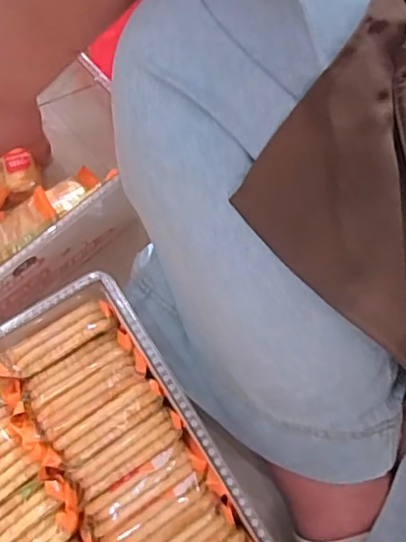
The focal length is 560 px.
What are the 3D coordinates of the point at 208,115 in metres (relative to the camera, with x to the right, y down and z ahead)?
(0.003, -0.087, 0.307)

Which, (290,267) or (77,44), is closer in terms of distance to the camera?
(290,267)

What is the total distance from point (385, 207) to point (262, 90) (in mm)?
96

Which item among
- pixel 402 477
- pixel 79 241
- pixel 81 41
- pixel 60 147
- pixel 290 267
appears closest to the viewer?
pixel 290 267

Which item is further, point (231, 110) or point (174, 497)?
point (174, 497)

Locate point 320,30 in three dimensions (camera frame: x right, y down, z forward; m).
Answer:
(0.065, -0.133, 0.305)

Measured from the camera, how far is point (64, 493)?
37.4cm

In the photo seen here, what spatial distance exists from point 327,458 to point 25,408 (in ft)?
0.69

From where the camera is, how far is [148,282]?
1.466ft

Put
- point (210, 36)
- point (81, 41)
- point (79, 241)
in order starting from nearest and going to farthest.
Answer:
1. point (210, 36)
2. point (81, 41)
3. point (79, 241)

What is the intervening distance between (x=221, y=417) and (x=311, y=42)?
0.27 meters

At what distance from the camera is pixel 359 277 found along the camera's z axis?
0.33 meters

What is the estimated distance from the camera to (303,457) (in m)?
0.39

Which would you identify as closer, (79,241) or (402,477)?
(402,477)

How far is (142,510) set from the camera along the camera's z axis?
1.244 feet

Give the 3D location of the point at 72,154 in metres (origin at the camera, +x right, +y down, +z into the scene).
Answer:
(-0.137, -0.122, 0.567)

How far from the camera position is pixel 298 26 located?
0.986 feet

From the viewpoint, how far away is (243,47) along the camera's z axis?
0.29 meters

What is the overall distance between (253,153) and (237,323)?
0.11 m

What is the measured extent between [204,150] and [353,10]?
0.384 ft

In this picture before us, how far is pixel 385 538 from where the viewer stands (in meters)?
0.42

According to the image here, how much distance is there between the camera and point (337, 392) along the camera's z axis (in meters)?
0.37

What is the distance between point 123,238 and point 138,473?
22.9cm
